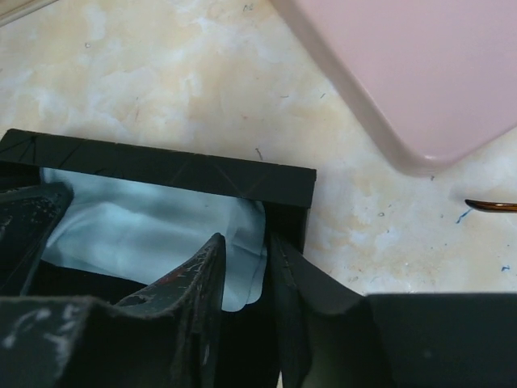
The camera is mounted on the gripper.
how far till the fingertips are even with the cloth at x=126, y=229
I need it in meters. Answer in JSON.
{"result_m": 0.010}

What lateral correction lines the TCP up with the cloth, in meters? Answer in JSON. Positive means left.
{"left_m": 0.064}

How far off is the pink case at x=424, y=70 from the hand's fingertips, in meters? Answer in JSON.
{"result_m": 0.102}

